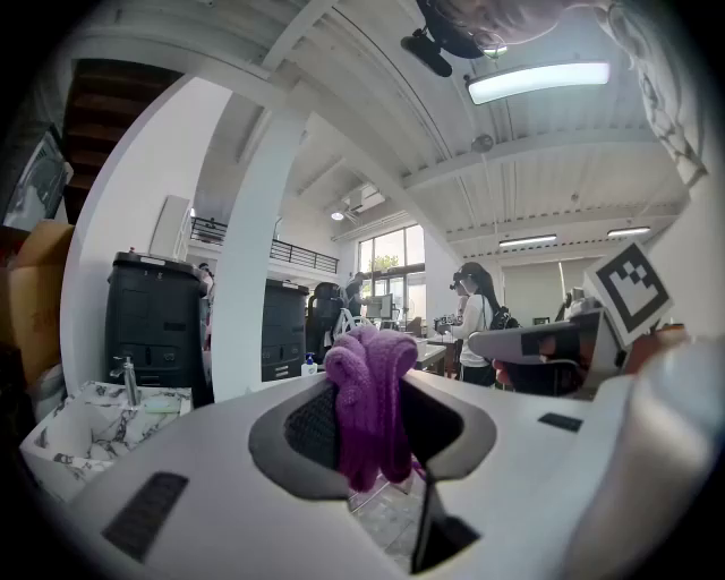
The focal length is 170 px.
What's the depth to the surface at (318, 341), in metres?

1.68

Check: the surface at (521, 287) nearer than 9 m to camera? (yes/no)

yes

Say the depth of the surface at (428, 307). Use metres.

5.03

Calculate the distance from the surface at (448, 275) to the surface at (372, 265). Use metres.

3.10

